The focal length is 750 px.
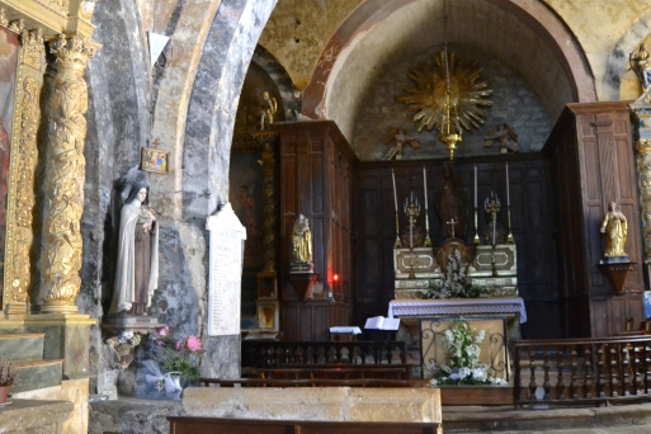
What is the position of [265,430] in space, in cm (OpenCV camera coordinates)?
(-35, 126, 442)

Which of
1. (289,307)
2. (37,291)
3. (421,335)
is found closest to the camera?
(37,291)

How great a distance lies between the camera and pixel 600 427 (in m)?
8.55

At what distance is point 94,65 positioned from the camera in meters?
7.20

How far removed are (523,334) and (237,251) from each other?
8635 mm

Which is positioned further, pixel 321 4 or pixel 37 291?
pixel 321 4

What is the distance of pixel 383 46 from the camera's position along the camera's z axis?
15.5 meters

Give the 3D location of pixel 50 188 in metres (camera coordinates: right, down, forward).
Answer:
(-2.03, -0.21, 5.42)

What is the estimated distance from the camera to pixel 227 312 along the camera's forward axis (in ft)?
26.7

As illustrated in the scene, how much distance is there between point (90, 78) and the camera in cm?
712

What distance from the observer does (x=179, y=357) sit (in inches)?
290

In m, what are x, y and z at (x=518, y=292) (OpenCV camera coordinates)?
(3.95, 1.54, 15.47)

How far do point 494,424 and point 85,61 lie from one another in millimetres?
5843

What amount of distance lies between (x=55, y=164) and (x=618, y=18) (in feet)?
35.9

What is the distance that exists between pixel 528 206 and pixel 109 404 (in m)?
11.3

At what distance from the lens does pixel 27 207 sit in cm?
531

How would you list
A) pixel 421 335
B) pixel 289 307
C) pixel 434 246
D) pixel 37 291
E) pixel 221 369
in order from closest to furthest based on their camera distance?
pixel 37 291, pixel 221 369, pixel 421 335, pixel 289 307, pixel 434 246

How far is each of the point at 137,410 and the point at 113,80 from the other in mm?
3230

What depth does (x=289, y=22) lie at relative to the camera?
1378 cm

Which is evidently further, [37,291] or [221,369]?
[221,369]

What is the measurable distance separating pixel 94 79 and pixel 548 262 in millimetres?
11120

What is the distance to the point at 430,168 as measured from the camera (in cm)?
1629

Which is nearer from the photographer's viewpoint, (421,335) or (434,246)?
(421,335)
